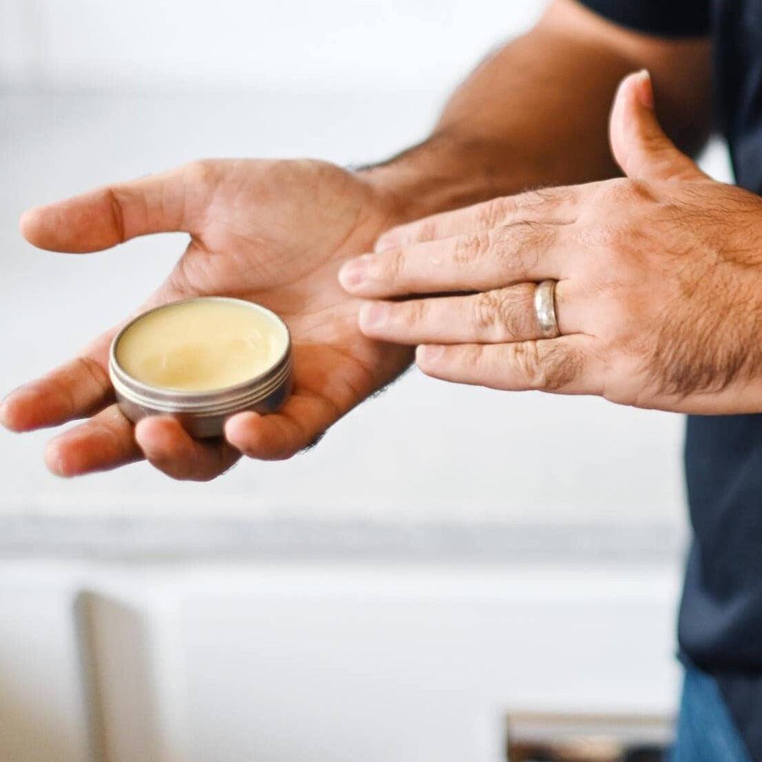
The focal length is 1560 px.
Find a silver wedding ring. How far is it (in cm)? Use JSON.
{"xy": [546, 309], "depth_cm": 58.2}
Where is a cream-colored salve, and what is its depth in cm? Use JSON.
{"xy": [200, 344], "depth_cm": 62.7}
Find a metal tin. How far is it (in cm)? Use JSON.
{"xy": [210, 401], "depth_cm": 58.4}
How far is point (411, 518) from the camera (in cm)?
76.4
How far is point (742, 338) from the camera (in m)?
0.56
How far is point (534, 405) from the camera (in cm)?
82.4
